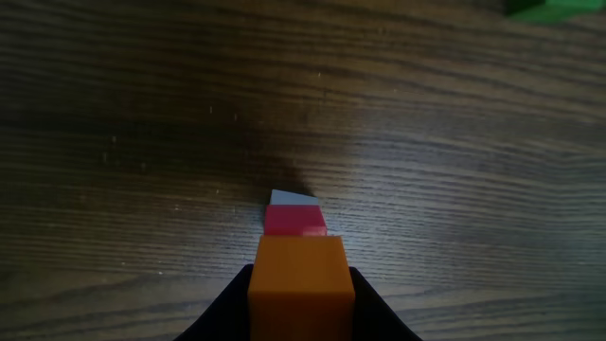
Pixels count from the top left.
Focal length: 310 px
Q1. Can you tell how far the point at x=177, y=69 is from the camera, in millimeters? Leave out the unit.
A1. 157

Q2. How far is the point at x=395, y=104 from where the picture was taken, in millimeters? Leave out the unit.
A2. 167

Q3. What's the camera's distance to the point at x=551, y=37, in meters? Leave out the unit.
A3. 0.164

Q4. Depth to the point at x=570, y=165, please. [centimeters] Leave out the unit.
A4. 17.9

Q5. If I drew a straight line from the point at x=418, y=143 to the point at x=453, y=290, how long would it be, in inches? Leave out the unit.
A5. 3.8

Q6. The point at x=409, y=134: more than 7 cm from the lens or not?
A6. Yes

